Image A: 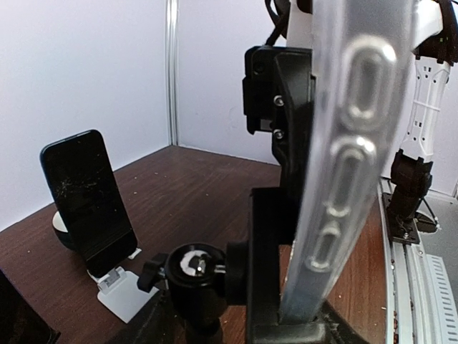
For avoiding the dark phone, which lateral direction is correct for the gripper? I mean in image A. right
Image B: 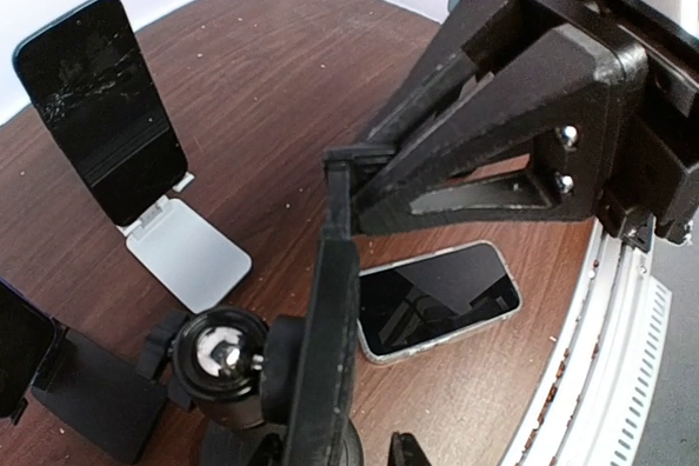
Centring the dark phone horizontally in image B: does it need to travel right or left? right
